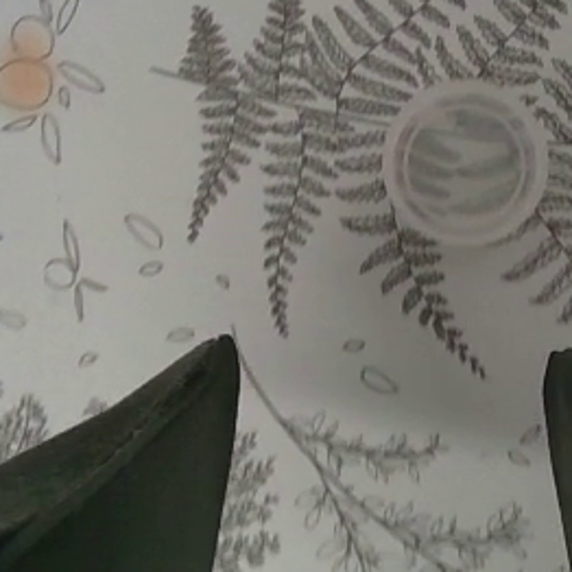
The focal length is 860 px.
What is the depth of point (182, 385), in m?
0.12
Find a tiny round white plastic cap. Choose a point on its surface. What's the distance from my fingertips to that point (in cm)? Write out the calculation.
Where the fingertips would meet: at (389, 365), depth: about 14.9 cm
Tiny round white plastic cap: at (466, 164), depth: about 18.0 cm
Ahead = object depth - fingertip depth = 18.0 - 14.9 = 3.1 cm
Right of the fingertips: about 1.6 cm
Down from the fingertips: about -3.8 cm
Straight-line distance = sqrt(ahead^2 + right^2 + down^2) = sqrt(3.1^2 + 1.6^2 + (-3.8)^2) = 5.2 cm
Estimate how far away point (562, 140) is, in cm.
17.9
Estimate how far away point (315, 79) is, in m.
0.18
